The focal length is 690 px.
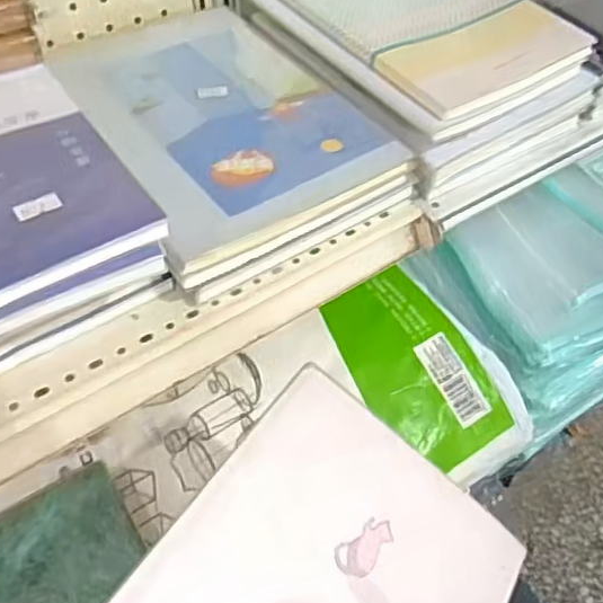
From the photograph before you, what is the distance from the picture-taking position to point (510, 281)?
707mm

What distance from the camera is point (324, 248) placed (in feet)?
1.507

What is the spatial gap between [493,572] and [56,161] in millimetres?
337

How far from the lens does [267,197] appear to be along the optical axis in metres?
0.441

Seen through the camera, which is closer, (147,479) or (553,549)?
(147,479)

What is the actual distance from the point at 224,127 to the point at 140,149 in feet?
0.196

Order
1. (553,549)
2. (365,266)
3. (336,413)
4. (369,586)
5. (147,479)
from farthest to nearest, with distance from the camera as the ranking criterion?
1. (553,549)
2. (147,479)
3. (365,266)
4. (336,413)
5. (369,586)

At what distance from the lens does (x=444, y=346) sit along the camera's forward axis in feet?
2.044

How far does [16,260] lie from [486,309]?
0.474 metres

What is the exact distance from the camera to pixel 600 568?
108.0 cm

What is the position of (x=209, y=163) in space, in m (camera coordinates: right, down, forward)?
(-0.060, -0.090, 0.459)

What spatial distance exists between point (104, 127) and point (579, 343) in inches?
18.37

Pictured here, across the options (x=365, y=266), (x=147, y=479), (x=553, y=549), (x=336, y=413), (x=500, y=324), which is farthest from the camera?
(x=553, y=549)

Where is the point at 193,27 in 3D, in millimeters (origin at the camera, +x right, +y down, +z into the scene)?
(-88, -225, 570)

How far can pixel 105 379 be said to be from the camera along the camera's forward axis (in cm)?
39.8

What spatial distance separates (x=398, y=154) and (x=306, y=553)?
256mm

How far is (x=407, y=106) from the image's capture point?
0.500 m

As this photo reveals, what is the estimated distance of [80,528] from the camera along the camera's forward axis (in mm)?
522

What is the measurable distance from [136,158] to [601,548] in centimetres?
100.2

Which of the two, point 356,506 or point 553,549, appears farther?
point 553,549

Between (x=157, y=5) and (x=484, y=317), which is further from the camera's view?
(x=484, y=317)

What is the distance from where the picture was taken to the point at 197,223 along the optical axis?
42.2 centimetres

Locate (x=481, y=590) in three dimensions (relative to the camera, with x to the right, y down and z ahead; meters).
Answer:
(0.104, 0.165, 0.399)
